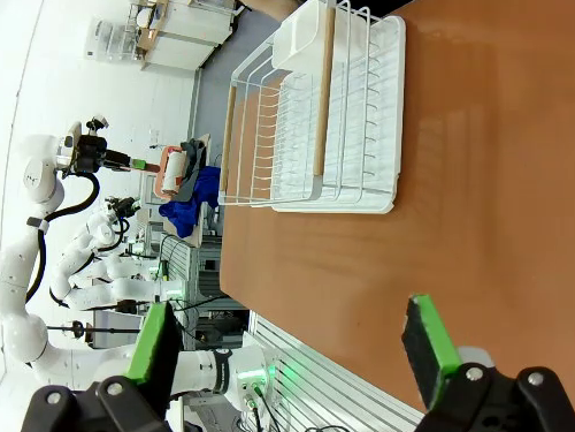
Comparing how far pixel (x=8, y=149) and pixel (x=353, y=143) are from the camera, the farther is pixel (x=8, y=149).
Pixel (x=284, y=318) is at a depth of 896 mm.
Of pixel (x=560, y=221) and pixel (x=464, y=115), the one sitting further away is pixel (x=464, y=115).
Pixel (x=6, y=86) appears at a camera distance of 3655 mm.
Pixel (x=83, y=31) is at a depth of 4035 mm.
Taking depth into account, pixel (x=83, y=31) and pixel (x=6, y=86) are 1083 mm apart.
